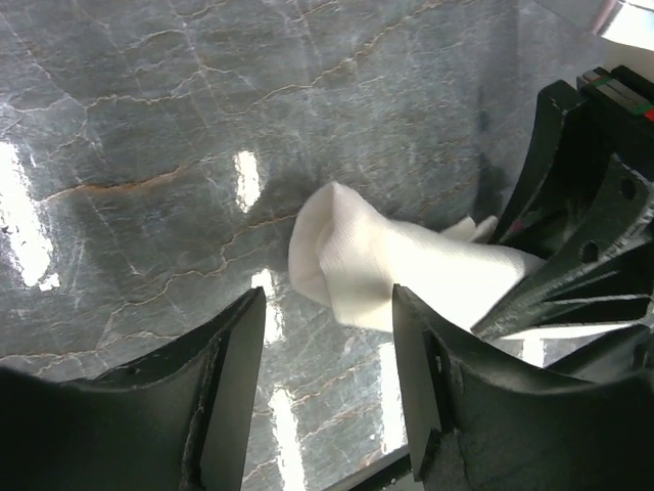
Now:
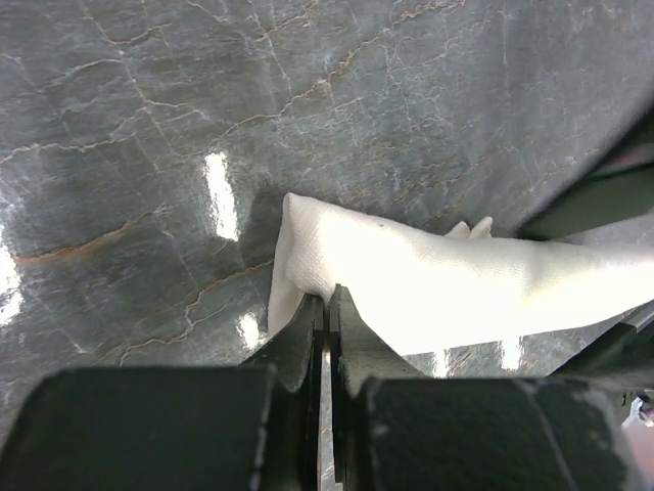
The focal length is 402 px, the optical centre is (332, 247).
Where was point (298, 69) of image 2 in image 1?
[329, 47]
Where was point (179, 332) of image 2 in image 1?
[214, 268]
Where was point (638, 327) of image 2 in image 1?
[651, 329]
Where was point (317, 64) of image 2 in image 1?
[345, 45]
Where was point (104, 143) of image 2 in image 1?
[166, 99]
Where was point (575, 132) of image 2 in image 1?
hidden
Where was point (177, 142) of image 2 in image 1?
[223, 103]
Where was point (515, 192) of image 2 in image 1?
hidden
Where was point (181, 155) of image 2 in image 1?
[226, 114]
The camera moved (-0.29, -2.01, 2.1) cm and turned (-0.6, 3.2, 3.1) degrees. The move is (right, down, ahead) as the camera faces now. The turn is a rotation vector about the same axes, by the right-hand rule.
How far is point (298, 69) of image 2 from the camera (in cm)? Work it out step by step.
Same point in image 1: (329, 47)
Lens distortion: small
With the camera's turn undone = (329, 47) rotated by (0.6, -3.2, -3.1) degrees = (295, 42)
Disparity in y = 42 - 69 = -27 px
Pixels from centre = 42 - 247 = -205 px
Depth = (focal length * move down - pixels from centre * move ahead) / disparity = (402 * (-2.01) - (-205) * 2.1) / (-27) = (-808.02 - (-430.5)) / (-27) = -377.52 / (-27) = 14.0 cm
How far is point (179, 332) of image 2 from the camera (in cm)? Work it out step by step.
Same point in image 1: (214, 268)
Lens distortion: small
With the camera's turn undone = (214, 268) rotated by (0.6, -3.2, -3.1) degrees = (190, 271)
Disparity in y = 271 - 332 = -61 px
Pixels from centre = 271 - 247 = 24 px
Depth = (focal length * move down - pixels from centre * move ahead) / disparity = (402 * (-2.01) - 24 * 2.1) / (-61) = (-808.02 - 50.4) / (-61) = -858.42 / (-61) = 14.1 cm
